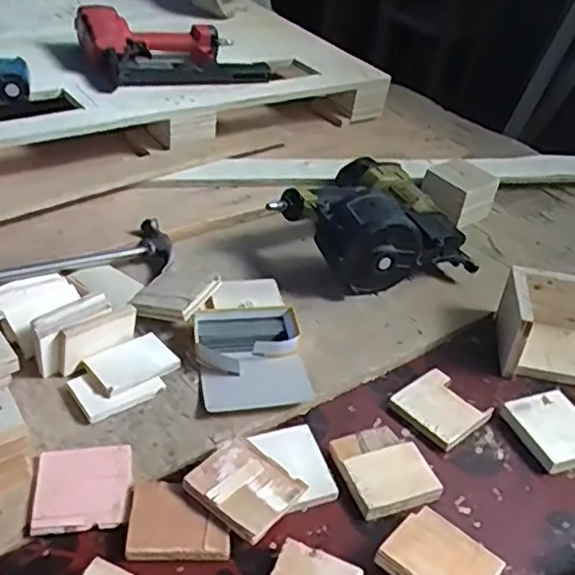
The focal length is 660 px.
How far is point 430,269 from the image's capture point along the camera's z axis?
37.61 inches

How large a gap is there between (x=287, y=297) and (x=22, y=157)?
44.1cm

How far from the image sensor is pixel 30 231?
889mm

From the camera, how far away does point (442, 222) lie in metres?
0.983

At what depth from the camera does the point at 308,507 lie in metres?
0.649

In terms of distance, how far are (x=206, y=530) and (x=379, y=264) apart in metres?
0.422

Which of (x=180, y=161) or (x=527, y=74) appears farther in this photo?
(x=527, y=74)

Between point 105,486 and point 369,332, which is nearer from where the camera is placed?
point 105,486

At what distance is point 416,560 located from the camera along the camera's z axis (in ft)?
1.939

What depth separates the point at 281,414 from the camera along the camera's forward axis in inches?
29.06

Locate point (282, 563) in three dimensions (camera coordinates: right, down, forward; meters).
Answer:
(-0.004, 0.241, 0.586)

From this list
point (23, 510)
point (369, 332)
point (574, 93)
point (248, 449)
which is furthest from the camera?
point (574, 93)

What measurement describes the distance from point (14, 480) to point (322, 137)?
837 millimetres

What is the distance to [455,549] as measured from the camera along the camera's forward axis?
1.995 feet

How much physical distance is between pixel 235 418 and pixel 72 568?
22.0cm

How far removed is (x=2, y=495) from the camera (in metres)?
0.605

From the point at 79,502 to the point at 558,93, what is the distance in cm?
200.5

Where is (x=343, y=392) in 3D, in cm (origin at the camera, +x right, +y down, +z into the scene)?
(6.6, 12.3, 78.4)

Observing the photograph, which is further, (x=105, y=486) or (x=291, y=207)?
(x=291, y=207)

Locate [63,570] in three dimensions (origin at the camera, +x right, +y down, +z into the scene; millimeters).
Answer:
(-189, 239, 567)

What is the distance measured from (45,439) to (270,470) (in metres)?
0.230

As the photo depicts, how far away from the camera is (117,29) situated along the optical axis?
3.836ft

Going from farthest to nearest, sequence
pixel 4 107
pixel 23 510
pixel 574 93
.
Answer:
pixel 574 93, pixel 4 107, pixel 23 510
